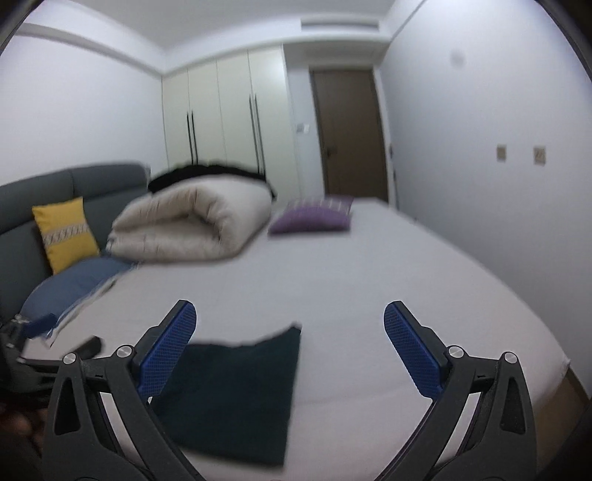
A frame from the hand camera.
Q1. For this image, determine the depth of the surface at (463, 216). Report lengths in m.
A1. The camera is 1.361 m from the surface at (463, 216).

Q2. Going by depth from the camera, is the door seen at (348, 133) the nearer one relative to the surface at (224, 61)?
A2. no

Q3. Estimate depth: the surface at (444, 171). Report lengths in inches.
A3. It's roughly 59.7 in from the lens.

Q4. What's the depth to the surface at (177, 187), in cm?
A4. About 95.6 cm.

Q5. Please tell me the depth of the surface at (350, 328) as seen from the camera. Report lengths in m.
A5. Its depth is about 0.495 m.

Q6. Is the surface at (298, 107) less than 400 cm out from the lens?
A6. yes

